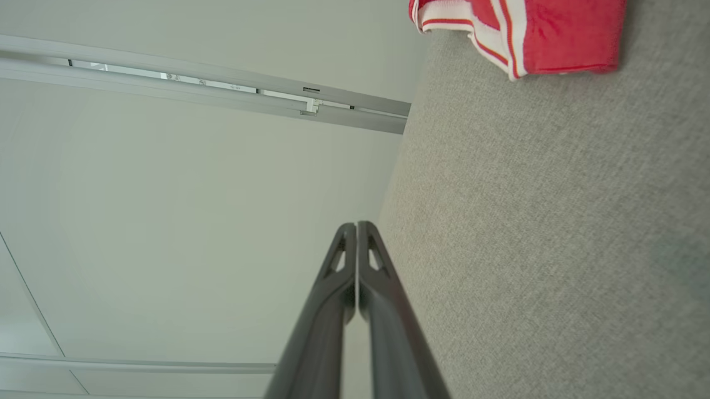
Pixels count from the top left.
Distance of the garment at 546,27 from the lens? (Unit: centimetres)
15

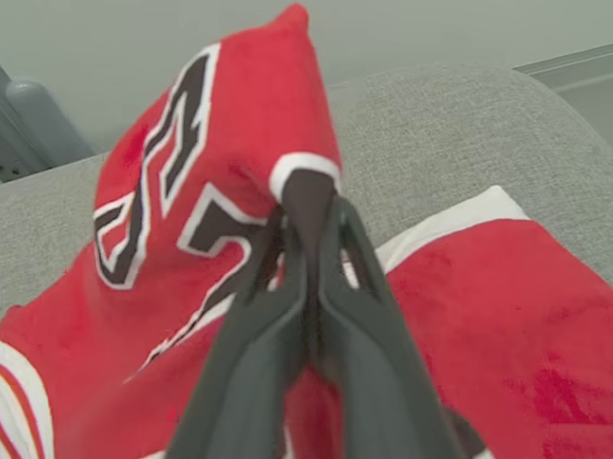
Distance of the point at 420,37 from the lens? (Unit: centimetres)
67

